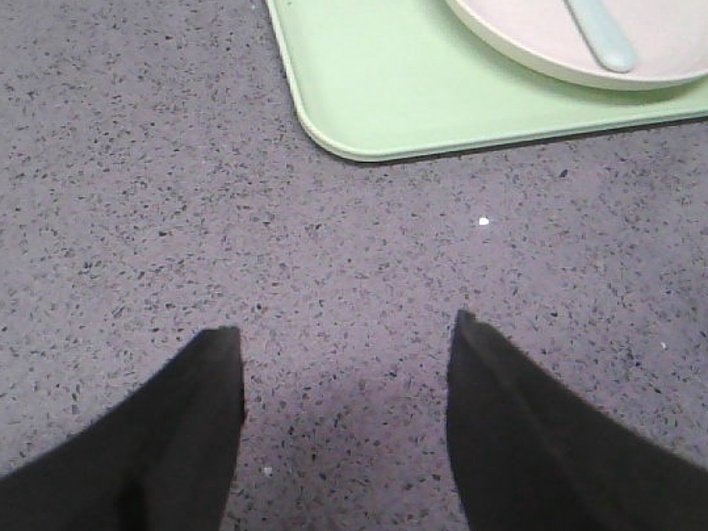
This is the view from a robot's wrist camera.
How far from the camera would you say the spot at pixel (461,320) is?
11.8 centimeters.
Which is nearer to the camera, would you say: the spot at pixel (570,277) or the spot at pixel (432,63)?
The spot at pixel (570,277).
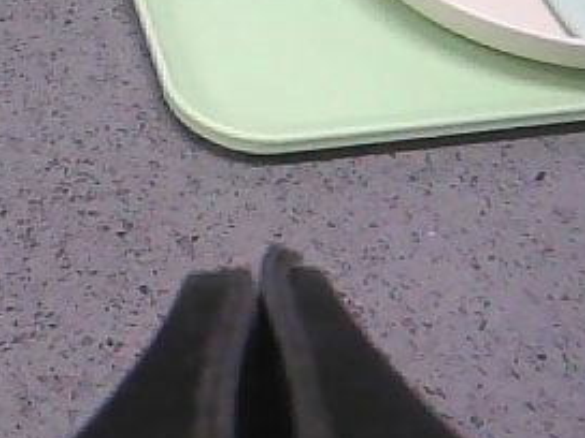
How far from the camera would you say the spot at pixel (500,232) is?
35.3 centimeters.
Which is nearer to the camera, would you say: the spot at pixel (211,121) or the spot at pixel (345,363)?
The spot at pixel (345,363).
